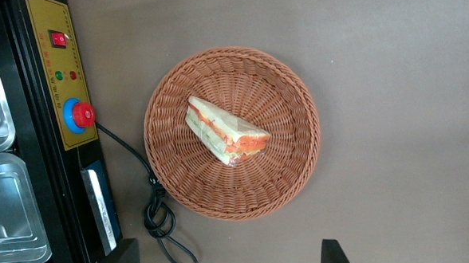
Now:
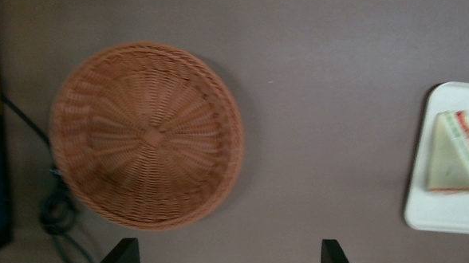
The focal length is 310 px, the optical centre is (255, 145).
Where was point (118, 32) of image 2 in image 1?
[184, 45]
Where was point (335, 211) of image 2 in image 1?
[414, 174]
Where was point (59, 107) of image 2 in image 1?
[149, 122]
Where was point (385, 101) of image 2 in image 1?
[449, 57]
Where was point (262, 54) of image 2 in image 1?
[320, 37]
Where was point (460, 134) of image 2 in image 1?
out of view
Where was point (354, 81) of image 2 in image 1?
[414, 44]
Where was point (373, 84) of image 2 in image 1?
[434, 43]
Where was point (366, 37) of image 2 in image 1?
out of view
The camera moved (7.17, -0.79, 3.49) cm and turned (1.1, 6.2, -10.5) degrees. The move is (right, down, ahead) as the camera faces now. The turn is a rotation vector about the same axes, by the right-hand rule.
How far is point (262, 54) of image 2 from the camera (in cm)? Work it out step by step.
In image 1: (320, 37)
Lens distortion: small
Without the rotation = (320, 37) rotated by (-1.1, -6.2, 10.5) degrees = (303, 56)
Shift in x = 303 - 262 = 41 px
Pixels from centre = 303 - 255 = 48 px
Depth = (focal length × move right - pixels from centre × move ahead) / shift = (310 × 7.17 - 48 × 3.49) / 41 = (2222.7 - 167.52) / 41 = 2055.18 / 41 = 50.1 cm
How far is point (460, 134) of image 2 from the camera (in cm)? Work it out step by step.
In image 1: out of view, so can't triangulate
Depth ≈ 49.3 cm
